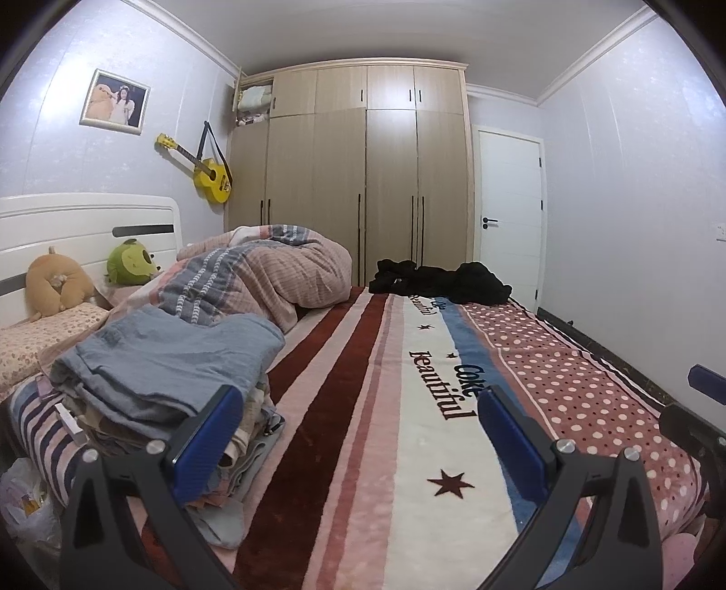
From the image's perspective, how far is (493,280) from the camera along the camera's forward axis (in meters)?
1.073

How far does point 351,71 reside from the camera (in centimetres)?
178.2

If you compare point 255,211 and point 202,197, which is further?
point 255,211

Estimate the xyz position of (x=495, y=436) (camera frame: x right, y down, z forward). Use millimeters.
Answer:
(53, 51, 92)

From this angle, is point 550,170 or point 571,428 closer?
point 571,428

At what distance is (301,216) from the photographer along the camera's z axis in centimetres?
215.3

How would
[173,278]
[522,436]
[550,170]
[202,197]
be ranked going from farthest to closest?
[550,170]
[202,197]
[173,278]
[522,436]

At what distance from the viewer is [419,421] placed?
15.88 inches

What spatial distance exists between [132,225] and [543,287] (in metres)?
3.559

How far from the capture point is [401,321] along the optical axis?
2.989 ft

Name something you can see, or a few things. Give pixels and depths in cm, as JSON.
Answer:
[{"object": "wardrobe", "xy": [363, 181], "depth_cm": 203.8}, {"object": "rumpled quilt", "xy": [272, 277], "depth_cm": 75.4}, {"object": "striped blanket", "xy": [363, 408], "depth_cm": 44.0}]

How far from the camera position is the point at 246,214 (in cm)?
219.8

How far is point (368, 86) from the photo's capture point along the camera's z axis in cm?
181.3

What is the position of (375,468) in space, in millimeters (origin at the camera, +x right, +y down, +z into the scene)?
(18, 203, 307)

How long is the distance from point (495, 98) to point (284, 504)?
3465 millimetres

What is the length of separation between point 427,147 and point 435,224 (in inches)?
25.15

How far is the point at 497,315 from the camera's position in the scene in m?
0.934

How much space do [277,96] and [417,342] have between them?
2.457 meters
